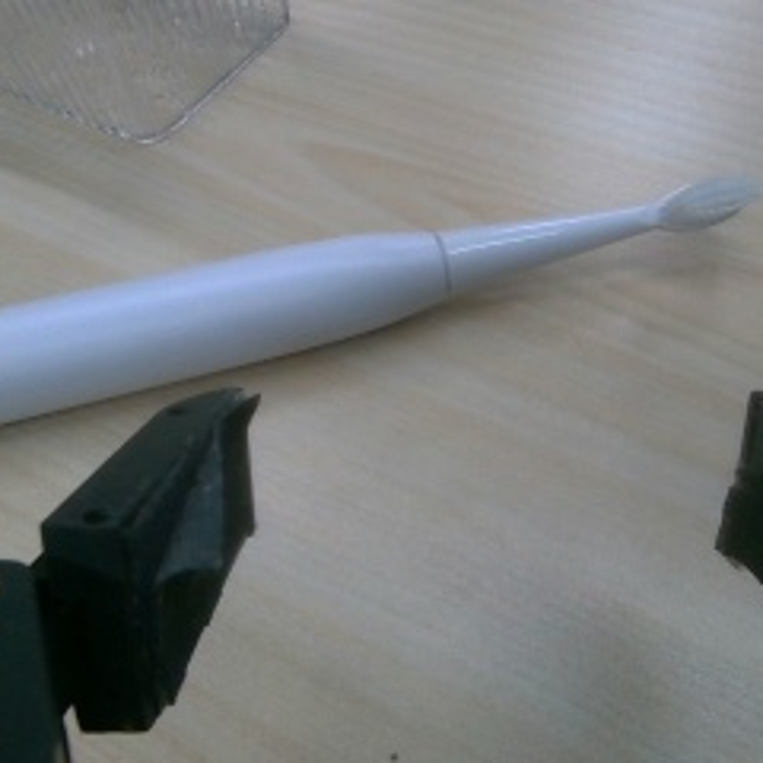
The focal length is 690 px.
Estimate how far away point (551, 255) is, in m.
0.17
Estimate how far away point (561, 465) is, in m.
0.15
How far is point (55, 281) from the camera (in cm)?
18.6
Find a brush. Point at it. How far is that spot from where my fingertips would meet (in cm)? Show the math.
Where the fingertips would meet: pixel (482, 421), depth ≈ 11.2 cm
Brush: pixel (151, 325), depth ≈ 15.6 cm
Forward = object depth − fingertip depth = 15.6 − 11.2 = 4.4 cm
Right of the fingertips ≈ -7.1 cm
Down from the fingertips ≈ -1.9 cm
Distance = √(forward² + right² + down²) = √(4.4² + (-7.1)² + (-1.9)²) = 8.6 cm
